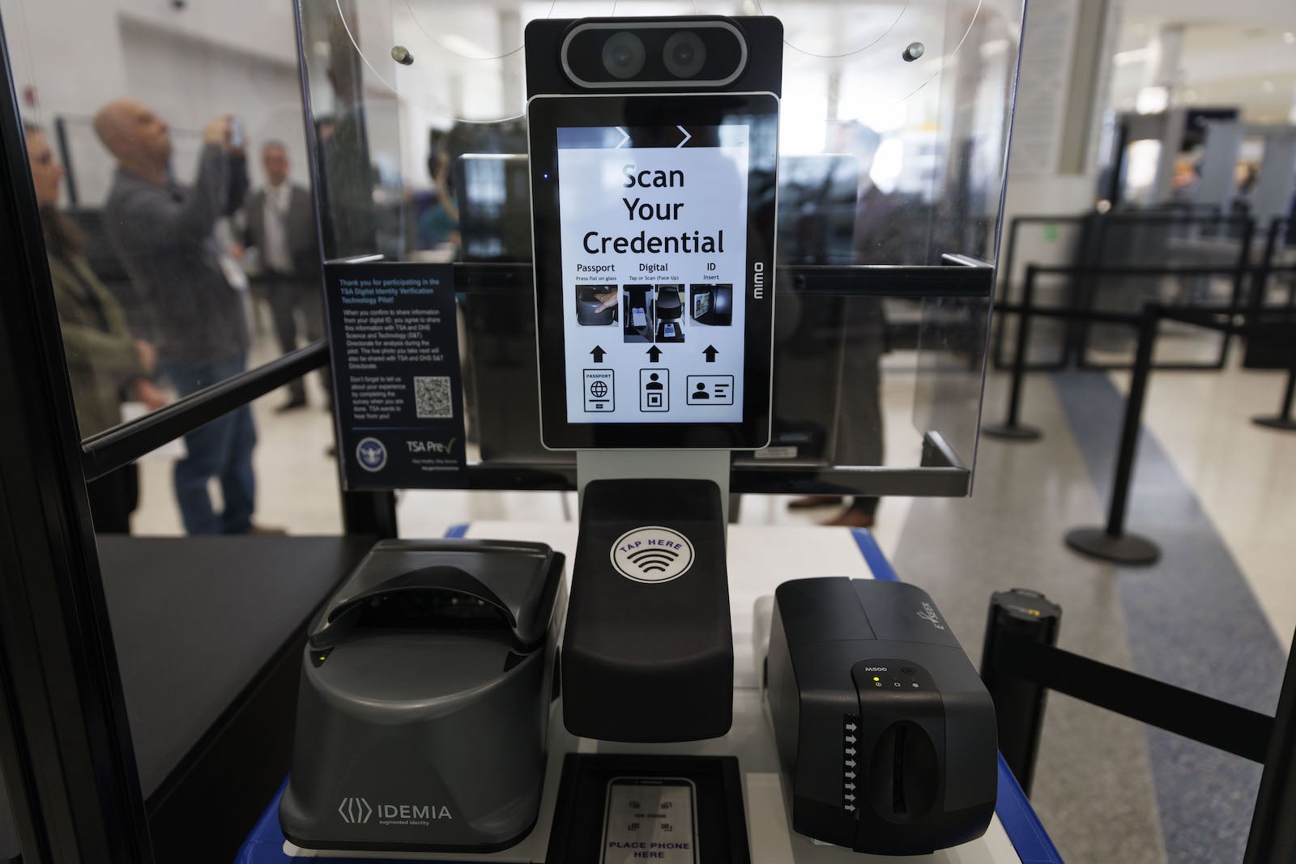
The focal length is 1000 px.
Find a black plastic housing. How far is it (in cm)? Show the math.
Position in the image: (878, 719)
Opposite edges: (818, 579), (935, 849)
Apparent size = √((935 - 818)² + (849 - 579)²) = 294 px
True size ≈ 17.3 cm
Distance from the camera = focal length × true size / apparent size = 1000 × 17.3 / 294 = 58.8 cm
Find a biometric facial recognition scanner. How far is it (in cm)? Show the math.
Position in the image: (671, 380)
Opposite edges: (651, 738), (656, 22)
Apparent size = √((656 - 651)² + (738 - 22)²) = 716 px
True size ≈ 48.3 cm
Distance from the camera = focal length × true size / apparent size = 1000 × 48.3 / 716 = 67.5 cm
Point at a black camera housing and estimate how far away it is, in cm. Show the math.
Position in the image: (658, 60)
Opposite edges: (526, 57), (781, 52)
Apparent size = √((781 - 526)² + (57 - 52)²) = 255 px
True size ≈ 16.9 cm
Distance from the camera = focal length × true size / apparent size = 1000 × 16.9 / 255 = 66.3 cm
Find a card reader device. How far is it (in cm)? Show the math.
Position in the image: (427, 701)
Opposite edges: (360, 849), (499, 543)
Apparent size = √((499 - 360)² + (849 - 543)²) = 336 px
True size ≈ 20.5 cm
Distance from the camera = focal length × true size / apparent size = 1000 × 20.5 / 336 = 61.0 cm
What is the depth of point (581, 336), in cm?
70.4
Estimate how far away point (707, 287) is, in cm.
69.3
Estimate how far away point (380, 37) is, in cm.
76.2
